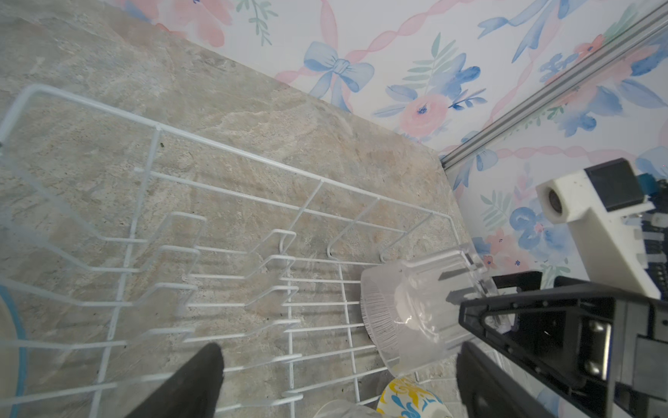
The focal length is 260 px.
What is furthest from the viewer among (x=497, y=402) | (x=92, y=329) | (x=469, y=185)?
(x=469, y=185)

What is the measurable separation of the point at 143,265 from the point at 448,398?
453 mm

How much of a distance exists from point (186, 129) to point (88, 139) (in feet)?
0.306

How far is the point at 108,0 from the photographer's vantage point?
332 mm

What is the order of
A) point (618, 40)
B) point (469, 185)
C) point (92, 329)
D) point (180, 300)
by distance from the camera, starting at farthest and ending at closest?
point (469, 185) → point (618, 40) → point (180, 300) → point (92, 329)

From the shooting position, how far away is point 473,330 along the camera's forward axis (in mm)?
168

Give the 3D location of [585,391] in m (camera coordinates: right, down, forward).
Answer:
(0.141, 0.095, 0.139)

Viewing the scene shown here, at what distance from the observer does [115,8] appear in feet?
1.105

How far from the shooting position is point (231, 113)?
1.236 feet

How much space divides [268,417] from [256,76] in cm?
44.9

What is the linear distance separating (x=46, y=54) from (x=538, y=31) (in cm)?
75.8

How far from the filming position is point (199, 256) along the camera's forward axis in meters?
0.273

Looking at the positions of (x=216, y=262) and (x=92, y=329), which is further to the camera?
(x=216, y=262)

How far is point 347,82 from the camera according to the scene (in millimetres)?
514

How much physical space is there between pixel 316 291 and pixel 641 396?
27.8 centimetres

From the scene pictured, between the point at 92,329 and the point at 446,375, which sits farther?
the point at 446,375

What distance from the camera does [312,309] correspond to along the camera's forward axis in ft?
1.058

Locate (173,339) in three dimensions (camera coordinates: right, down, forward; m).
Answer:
(-0.144, 0.109, 0.232)

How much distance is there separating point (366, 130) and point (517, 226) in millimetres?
477

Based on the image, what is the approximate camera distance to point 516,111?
2.218ft

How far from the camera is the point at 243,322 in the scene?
0.271 m

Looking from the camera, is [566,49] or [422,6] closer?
[422,6]

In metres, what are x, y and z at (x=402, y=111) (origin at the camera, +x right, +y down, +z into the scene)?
(0.167, -0.221, 0.615)
